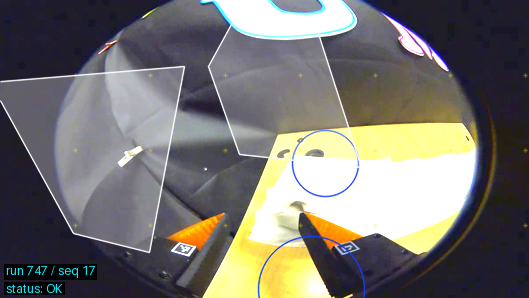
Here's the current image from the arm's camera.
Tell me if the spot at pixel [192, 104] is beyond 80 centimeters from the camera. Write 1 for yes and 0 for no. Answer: 0
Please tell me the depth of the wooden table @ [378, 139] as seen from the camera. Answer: ~33.6 centimeters
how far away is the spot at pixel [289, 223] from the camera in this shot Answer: ~23.2 centimeters
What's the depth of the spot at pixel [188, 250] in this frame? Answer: ~5.9 centimeters
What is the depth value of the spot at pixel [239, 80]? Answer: ~31.8 centimeters
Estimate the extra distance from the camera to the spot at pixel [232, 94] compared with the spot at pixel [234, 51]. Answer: ~11.9 centimeters
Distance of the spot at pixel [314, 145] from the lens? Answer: ~42.6 centimeters
